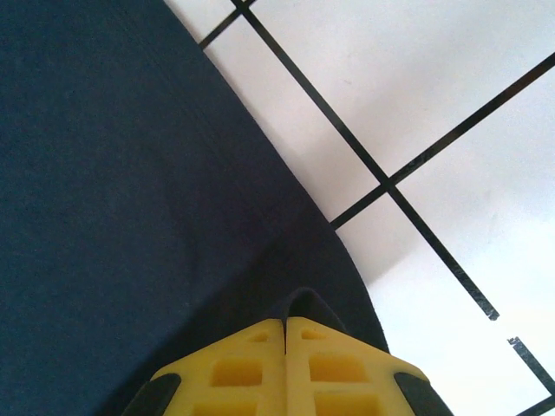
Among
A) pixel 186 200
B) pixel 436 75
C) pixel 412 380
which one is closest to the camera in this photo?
pixel 412 380

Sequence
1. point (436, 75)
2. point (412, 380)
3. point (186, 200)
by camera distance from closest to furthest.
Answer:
point (412, 380) < point (436, 75) < point (186, 200)

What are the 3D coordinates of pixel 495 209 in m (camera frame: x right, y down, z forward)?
(0.083, -0.001, 0.129)

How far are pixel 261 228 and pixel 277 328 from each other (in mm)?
69

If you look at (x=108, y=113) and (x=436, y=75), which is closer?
(x=436, y=75)

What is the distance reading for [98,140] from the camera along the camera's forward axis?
0.542 feet

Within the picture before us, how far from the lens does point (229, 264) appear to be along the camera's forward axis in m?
0.150

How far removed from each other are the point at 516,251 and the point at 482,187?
0.027 metres

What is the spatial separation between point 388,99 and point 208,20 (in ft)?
0.289

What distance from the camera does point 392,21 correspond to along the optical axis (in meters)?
0.137

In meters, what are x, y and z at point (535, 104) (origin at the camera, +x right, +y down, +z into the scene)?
(0.096, -0.040, 0.126)

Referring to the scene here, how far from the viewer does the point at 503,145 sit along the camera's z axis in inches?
5.05

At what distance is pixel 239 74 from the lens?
5.93 inches

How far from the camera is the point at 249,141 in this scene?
148 mm

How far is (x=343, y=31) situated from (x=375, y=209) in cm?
7.5

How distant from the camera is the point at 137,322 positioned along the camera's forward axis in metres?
0.160

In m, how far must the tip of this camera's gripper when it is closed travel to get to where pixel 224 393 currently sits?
0.037

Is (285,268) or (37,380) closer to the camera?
(285,268)

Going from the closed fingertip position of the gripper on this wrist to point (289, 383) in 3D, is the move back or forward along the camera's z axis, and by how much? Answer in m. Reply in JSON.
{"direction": "back", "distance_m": 0.033}

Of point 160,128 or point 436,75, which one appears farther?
point 160,128

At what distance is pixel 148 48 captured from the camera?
0.159 meters

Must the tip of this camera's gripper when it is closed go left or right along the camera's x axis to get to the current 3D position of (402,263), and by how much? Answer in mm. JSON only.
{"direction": "right", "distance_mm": 48}

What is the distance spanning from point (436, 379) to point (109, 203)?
0.533 feet

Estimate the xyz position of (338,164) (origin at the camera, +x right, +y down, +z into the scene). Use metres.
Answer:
(0.025, -0.020, 0.142)

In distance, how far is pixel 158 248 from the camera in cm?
15.8

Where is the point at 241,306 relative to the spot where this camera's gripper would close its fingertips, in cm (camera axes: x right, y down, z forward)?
(-1.8, 0.7, 5.5)

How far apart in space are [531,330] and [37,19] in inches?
10.23
